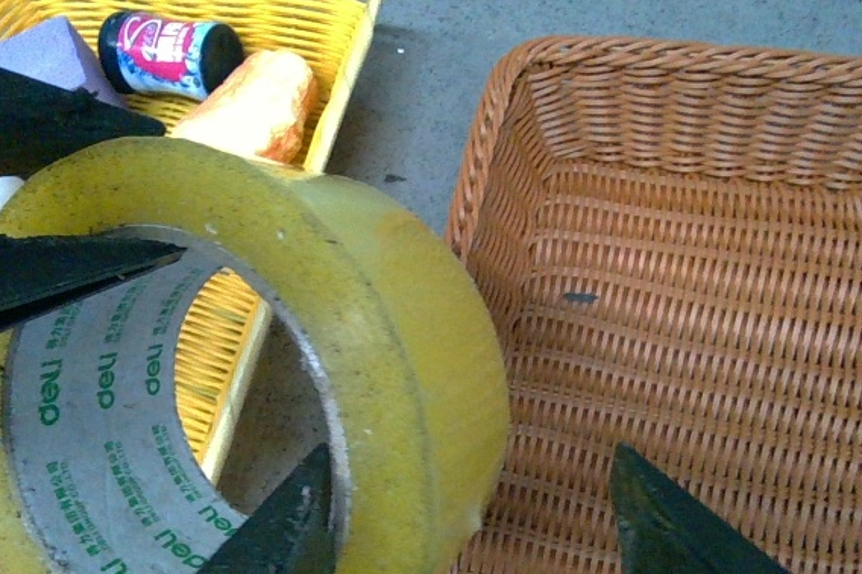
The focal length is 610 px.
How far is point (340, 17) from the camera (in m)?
0.348
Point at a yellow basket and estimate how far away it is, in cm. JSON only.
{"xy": [320, 15], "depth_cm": 35.3}
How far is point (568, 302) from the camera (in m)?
0.307
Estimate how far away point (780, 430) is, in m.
0.272
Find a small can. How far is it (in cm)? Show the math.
Location: (152, 53)
Endpoints: (167, 92), (173, 19)
Span in the image = √((173 − 167)² + (92 − 19)²) = 73 px
Physical span ≈ 4.3 cm
Distance = focal length × physical span ÷ span in the image = 610 × 4.3 ÷ 73 = 35.9 cm
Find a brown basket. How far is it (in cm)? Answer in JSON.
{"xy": [701, 190], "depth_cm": 31.8}
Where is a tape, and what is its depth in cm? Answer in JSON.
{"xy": [94, 506], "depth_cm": 13.4}
